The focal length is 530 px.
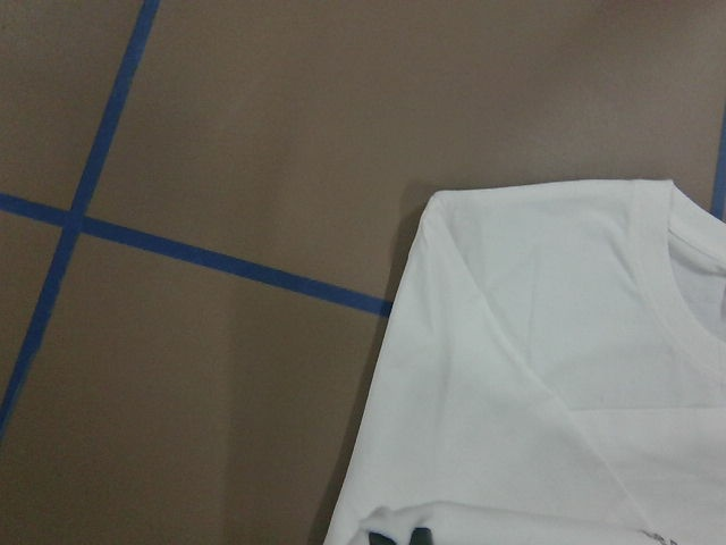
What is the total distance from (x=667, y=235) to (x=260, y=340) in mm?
273

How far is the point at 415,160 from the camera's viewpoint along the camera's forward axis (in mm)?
340

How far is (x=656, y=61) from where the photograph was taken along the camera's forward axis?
0.367 m

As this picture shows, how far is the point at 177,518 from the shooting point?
29.8 cm

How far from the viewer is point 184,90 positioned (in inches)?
13.03

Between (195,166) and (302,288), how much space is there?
0.100 m

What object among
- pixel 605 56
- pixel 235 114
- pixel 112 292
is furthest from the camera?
pixel 605 56

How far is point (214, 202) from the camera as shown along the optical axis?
12.75 inches

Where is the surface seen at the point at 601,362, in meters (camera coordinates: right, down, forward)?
(0.151, 0.055, 0.333)

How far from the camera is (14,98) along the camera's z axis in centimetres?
32.0

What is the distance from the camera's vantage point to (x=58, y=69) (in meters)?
0.325

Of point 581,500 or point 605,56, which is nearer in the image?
point 581,500

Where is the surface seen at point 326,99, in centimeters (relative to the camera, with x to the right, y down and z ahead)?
(-2.4, -11.3, 33.9)

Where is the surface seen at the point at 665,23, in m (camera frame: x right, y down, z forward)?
(0.214, -0.179, 0.372)

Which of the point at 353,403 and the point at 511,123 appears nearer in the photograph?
the point at 353,403

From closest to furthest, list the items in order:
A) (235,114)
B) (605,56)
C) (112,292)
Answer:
(112,292)
(235,114)
(605,56)

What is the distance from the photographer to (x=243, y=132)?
1.087 feet

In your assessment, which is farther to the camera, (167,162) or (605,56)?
(605,56)

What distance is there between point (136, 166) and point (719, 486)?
413mm

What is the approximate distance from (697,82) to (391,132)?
0.222 meters

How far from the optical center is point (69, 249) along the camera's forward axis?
1.023 ft

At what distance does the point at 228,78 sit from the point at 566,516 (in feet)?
1.115

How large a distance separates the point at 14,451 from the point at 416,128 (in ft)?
1.001
